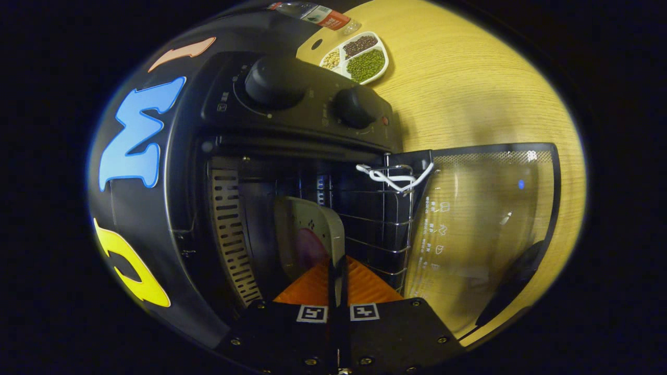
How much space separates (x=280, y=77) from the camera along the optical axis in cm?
6.1

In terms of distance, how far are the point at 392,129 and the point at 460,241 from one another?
14.4 cm

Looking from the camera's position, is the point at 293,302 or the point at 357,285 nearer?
the point at 293,302

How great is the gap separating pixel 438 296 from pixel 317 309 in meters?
0.174

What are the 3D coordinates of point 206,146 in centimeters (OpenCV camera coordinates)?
(-6.1, -2.4, 5.9)

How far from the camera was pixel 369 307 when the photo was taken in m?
0.060

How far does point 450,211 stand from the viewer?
5.10 inches

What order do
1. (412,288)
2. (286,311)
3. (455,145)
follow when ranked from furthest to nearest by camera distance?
1. (412,288)
2. (455,145)
3. (286,311)

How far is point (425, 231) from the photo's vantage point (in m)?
0.150

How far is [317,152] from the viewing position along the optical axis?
102 mm

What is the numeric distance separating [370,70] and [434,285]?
1.065 ft

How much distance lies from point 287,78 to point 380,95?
16.2 cm

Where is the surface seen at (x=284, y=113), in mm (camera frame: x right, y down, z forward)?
(-26, -46, 75)

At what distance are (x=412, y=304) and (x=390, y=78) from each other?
0.831 ft

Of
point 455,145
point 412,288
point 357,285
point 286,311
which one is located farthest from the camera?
point 412,288

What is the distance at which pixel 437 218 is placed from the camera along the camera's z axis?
140 mm

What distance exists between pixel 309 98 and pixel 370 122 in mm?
48

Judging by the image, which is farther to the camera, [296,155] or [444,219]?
[444,219]

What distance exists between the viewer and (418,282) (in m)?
0.156

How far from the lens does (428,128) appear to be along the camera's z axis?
0.467ft

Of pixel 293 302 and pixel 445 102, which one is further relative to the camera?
pixel 445 102

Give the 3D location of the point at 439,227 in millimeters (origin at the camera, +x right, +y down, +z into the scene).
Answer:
(104, 41, 139)

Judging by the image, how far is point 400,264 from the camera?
13.6 centimetres
